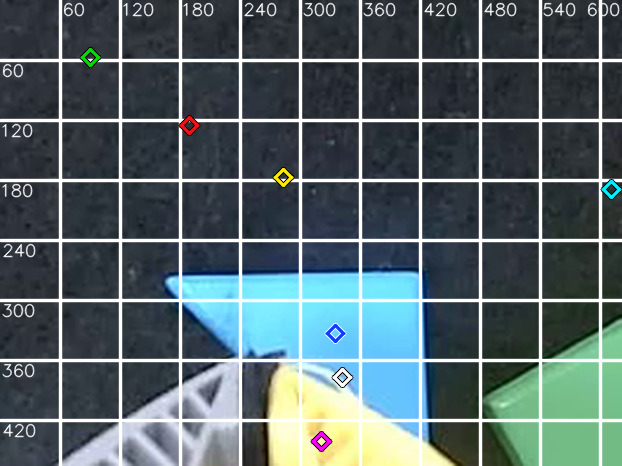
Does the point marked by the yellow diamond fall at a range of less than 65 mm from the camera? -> No.
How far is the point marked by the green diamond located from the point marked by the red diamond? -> 17 mm.
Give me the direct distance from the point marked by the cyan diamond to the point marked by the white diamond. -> 48 mm.
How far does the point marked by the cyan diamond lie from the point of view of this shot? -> 153 mm.
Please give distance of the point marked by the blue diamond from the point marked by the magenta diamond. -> 27 mm.
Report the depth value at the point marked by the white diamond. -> 139 mm.
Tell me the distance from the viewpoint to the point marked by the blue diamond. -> 141 mm.
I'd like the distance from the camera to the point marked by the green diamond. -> 151 mm.
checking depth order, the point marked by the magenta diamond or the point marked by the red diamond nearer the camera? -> The point marked by the magenta diamond.
